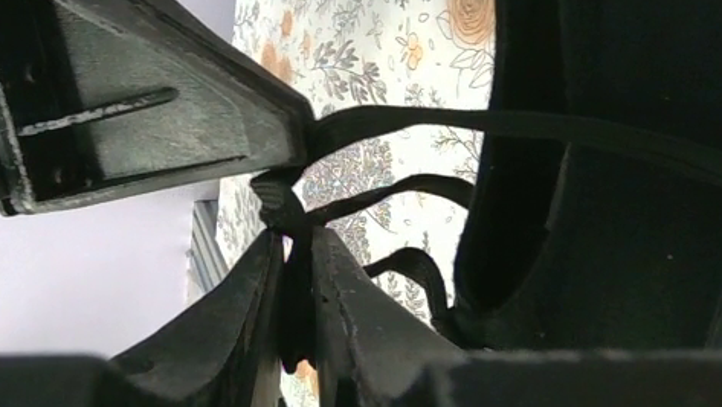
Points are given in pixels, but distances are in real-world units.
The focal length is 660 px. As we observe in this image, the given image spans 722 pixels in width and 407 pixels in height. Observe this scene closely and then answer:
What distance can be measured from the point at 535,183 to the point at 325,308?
7.6cm

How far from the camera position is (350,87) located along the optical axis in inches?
15.17

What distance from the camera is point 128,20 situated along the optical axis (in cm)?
16.4

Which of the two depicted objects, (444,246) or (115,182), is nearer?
(115,182)

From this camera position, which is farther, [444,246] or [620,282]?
[444,246]

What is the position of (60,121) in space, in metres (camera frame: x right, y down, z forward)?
(-0.081, -0.022, 0.171)

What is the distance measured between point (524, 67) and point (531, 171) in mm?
27

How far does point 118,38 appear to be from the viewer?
6.60 inches

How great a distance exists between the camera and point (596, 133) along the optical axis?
140 mm

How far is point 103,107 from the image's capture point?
17.1 centimetres

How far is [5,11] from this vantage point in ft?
0.56

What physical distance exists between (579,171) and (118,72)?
118mm

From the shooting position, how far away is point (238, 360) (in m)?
0.08

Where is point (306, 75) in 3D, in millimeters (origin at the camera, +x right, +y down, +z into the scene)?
(-38, -88, 446)

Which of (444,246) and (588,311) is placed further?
(444,246)

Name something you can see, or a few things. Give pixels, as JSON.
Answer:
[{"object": "lace", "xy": [625, 144]}]

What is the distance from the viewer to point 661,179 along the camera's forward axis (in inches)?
5.72

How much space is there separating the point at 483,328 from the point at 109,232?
69.5 centimetres
